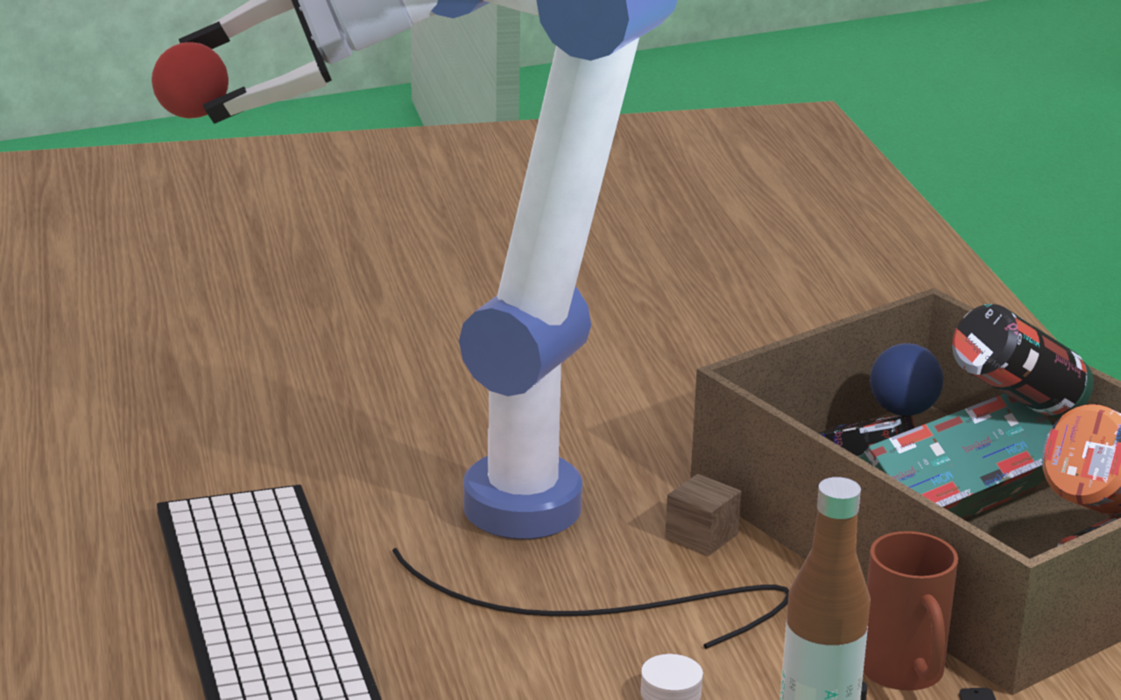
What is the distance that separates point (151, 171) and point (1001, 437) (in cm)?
116.7

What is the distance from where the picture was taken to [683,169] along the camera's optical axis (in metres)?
2.719

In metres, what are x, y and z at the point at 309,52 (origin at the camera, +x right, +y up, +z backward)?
(-0.523, 0.622, -4.622)

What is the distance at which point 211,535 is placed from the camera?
1.917 metres

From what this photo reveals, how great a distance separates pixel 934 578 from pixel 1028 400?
0.294 m

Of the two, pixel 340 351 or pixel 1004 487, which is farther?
pixel 340 351

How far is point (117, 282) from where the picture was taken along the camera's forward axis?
239.9cm

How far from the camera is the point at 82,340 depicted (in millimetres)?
2274

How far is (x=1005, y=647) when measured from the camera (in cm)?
175.6

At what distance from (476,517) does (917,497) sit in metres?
0.398

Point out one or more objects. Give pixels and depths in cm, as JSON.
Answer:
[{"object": "block", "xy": [702, 514], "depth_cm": 192.2}]

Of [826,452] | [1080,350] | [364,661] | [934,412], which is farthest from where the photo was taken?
[1080,350]

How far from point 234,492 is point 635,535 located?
0.368 meters

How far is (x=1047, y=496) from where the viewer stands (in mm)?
2035

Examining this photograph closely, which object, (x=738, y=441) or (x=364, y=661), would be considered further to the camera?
(x=738, y=441)

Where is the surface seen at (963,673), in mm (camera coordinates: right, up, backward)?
(325, -261, -1789)

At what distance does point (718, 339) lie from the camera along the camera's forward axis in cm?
231.1

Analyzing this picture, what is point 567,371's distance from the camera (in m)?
2.239
